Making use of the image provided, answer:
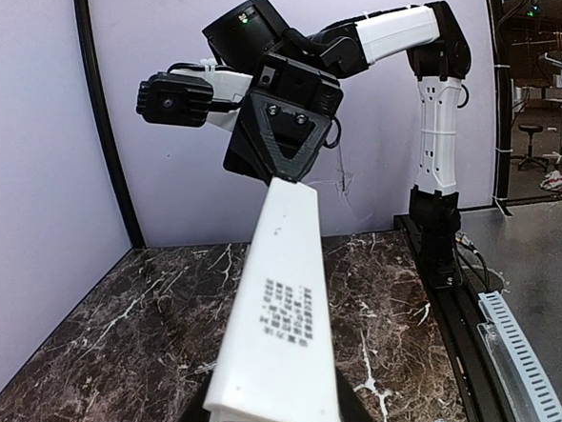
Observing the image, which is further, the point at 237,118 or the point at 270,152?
the point at 237,118

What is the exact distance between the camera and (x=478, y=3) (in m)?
0.555

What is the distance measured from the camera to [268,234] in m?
0.125

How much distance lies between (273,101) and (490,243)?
0.599 metres

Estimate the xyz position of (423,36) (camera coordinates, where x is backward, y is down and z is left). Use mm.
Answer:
(-381, -240, -200)

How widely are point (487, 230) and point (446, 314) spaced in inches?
12.50

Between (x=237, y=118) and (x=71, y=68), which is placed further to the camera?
(x=71, y=68)

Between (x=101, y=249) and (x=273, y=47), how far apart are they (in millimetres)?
709

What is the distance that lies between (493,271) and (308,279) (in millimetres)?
560

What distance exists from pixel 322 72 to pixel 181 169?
0.656 metres

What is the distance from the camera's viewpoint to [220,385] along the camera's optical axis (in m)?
0.065

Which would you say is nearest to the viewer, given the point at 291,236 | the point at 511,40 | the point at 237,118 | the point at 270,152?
the point at 291,236

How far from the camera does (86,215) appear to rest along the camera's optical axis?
0.714 meters

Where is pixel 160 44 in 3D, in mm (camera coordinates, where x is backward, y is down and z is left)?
(-697, -412, 294)

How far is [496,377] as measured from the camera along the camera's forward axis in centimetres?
31.5

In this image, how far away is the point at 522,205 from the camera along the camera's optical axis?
71.5cm

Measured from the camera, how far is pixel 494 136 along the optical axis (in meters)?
0.673

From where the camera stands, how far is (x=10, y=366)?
413 millimetres

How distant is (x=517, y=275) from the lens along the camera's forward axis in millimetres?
481

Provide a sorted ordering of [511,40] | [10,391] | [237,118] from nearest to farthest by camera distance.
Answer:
[237,118], [10,391], [511,40]

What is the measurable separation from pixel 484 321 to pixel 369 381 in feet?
0.673

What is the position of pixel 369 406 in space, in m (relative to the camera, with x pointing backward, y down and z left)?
(-0.067, 0.047, -0.022)

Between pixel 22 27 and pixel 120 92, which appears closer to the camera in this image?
pixel 22 27
